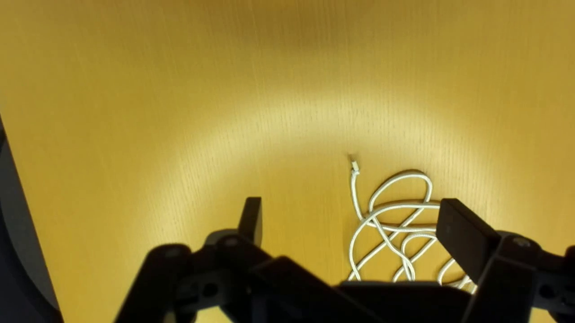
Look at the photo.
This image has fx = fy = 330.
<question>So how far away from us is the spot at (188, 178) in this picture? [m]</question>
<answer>about 0.459 meters</answer>
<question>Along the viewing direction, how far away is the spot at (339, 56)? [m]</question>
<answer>about 0.398 meters</answer>
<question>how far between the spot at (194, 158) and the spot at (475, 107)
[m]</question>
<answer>about 0.370 meters</answer>
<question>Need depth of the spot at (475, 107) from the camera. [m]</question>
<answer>about 0.415 meters</answer>
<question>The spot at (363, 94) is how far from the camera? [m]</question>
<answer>about 0.413 meters</answer>
